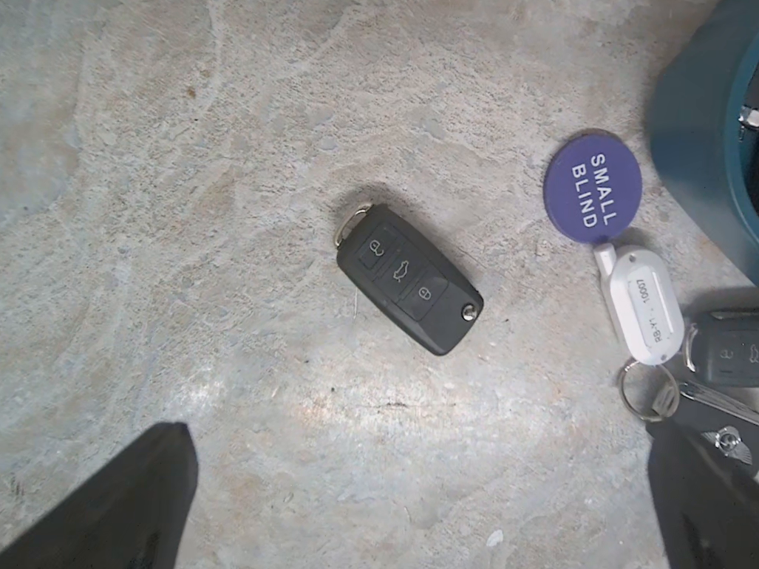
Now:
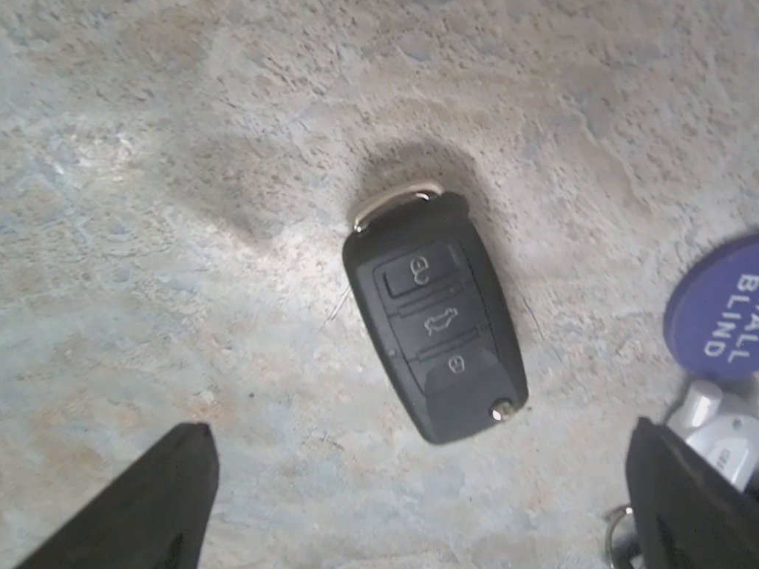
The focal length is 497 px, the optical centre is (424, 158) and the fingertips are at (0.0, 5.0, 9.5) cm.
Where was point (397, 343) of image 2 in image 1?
[385, 296]
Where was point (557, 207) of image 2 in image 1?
[444, 185]
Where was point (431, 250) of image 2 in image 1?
[377, 234]
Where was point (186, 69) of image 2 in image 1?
[227, 210]
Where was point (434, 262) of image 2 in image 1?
[381, 240]
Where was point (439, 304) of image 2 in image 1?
[395, 261]
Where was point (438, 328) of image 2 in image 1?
[402, 276]
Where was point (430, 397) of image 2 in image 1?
[421, 322]
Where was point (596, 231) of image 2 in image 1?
[474, 187]
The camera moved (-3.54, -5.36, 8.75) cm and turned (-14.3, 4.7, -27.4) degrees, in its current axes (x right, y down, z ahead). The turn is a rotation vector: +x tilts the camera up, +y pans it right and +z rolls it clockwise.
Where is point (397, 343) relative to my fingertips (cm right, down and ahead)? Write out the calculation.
Match in image 1: (385, 296)
Lens distortion: small
Without the rotation = (385, 296) rotated by (14.3, -4.7, 27.4) degrees = (317, 132)
Shift in y = 132 - 343 = -211 px
Pixels from centre = 132 - 158 = -26 px
Depth = (focal length · move down - pixels from centre · move ahead) / shift = (497 · (-5.36) - (-26) · 8.75) / (-211) = (-2663.92 - (-227.5)) / (-211) = -2436.42 / (-211) = 11.5 cm
Right of the camera ≈ -0.6 cm
Down from the camera ≈ 4.0 cm
From the fingertips = (right, down, depth) - fingertips = (-0.6, 4.0, 11.5) - (0.0, 5.0, 9.5) = (-0.6, -1.0, 2.0) cm
Is that point where the fingertips would close? no
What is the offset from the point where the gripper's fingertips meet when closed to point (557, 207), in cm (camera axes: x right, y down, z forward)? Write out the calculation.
Match in image 1: (444, 185)
Lens distortion: small
Without the rotation = (444, 185) rotated by (14.3, -4.7, 27.4) degrees = (419, 61)
Shift in y = 61 - 207 = -146 px
Pixels from centre = 61 - 158 = -97 px
Depth = (focal length · move down - pixels from centre · move ahead) / shift = (497 · (-5.36) - (-97) · 8.75) / (-146) = (-2663.92 - (-848.75)) / (-146) = -1815.17 / (-146) = 12.4 cm
Right of the camera = (x - centre x) · depth / focal length = (557 - 424) · 12.4 / 497 = 3.3 cm
Down from the camera = (y - centre y) · depth / focal length = (207 - 158) · 12.4 / 497 = 1.2 cm
From the fingertips = (right, down, depth) - fingertips = (3.3, 1.2, 12.4) - (0.0, 5.0, 9.5) = (3.3, -3.8, 2.9) cm
Is that point where the fingertips would close? no
